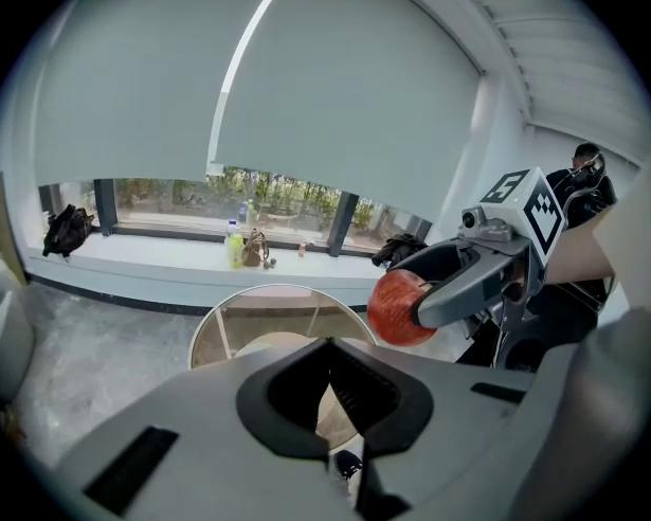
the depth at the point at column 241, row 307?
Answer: about 21.9 inches
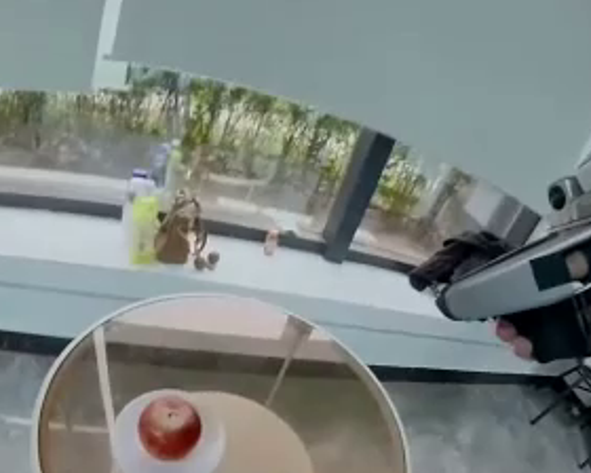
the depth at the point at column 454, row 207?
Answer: about 58.8 inches
